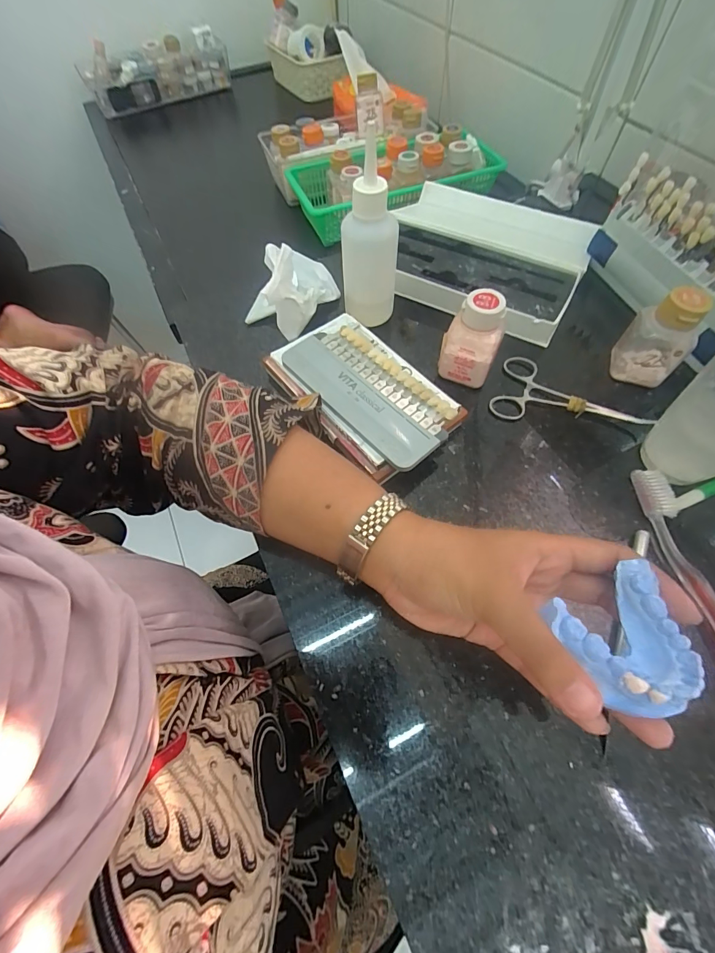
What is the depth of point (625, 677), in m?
0.152
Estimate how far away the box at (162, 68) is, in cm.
79.4
